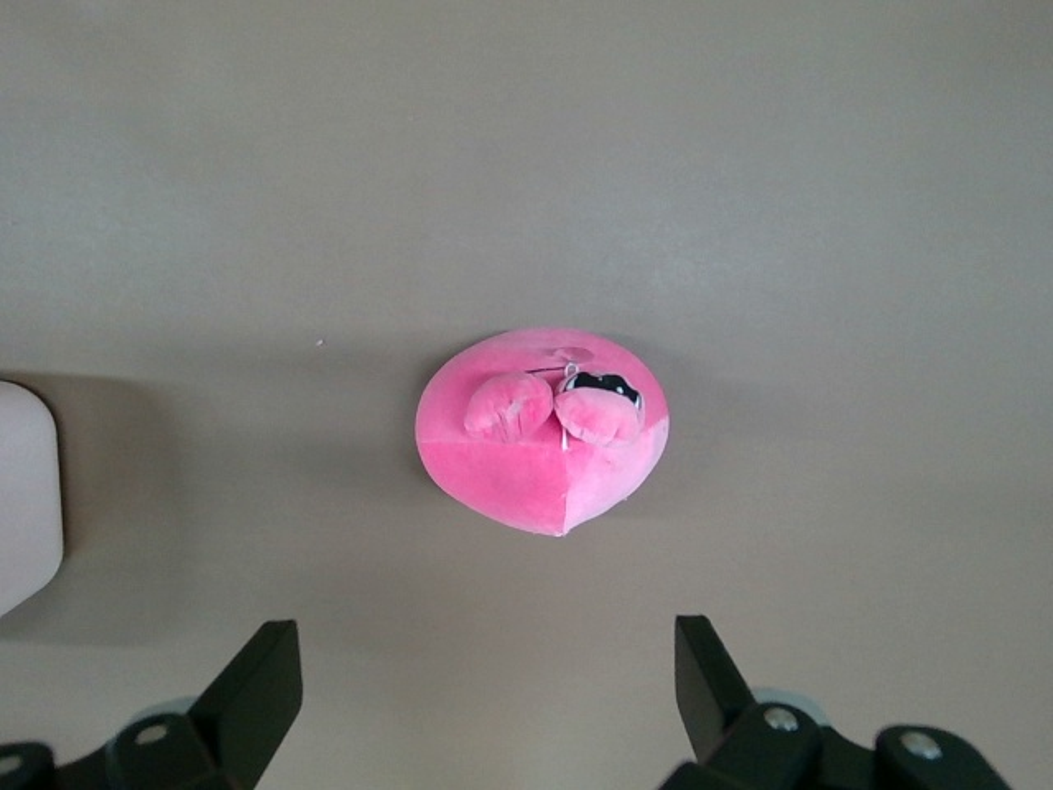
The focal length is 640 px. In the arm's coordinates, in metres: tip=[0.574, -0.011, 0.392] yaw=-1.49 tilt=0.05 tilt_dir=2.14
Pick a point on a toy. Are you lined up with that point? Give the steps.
Toy: at (543, 423)
Going straight down, the gripper lands at: (527, 437)
Offset right in the picture ≈ 0.010 m
Offset up in the picture ≈ 0.010 m
Picture right, in the arm's axes = (cos(yaw), sin(yaw)) = (cos(-1.49), sin(-1.49)) = (0.081, -0.997)
Picture up, in the arm's axes = (-sin(yaw), cos(yaw)) = (0.997, 0.081)
Move = offset right · picture right + offset up · picture up = 0.010 · (0.081, -0.997) + 0.010 · (0.997, 0.081) = (0.011, -0.009) m
New position = tip + move = (0.574, -0.011) + (0.011, -0.009) = (0.585, -0.020) m
Distance to move = √(0.011² + (-0.009)²) = 0.014 m
Lined up (within 0.02 m)? 0.014 < 0.02, so yes
